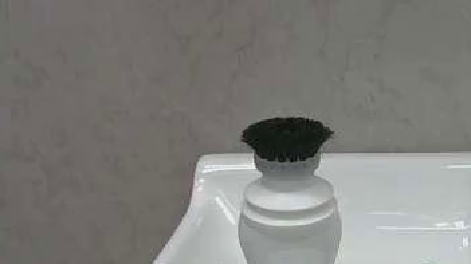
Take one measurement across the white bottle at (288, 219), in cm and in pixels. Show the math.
True size ≈ 4.0 cm
Edges: (239, 219), (340, 219)
Size in the image = 340 - 239 = 101 px
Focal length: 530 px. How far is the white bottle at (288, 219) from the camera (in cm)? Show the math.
Distance from the camera = focal length · true size / size in the image = 530 · 4.0 / 101 = 21.0 cm
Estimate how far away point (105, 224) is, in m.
0.490
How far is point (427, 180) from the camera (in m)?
0.392
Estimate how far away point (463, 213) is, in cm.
38.3
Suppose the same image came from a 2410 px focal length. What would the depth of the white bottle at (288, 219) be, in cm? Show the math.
Distance from the camera = focal length · true size / size in the image = 2410 · 4.0 / 101 = 95.4 cm
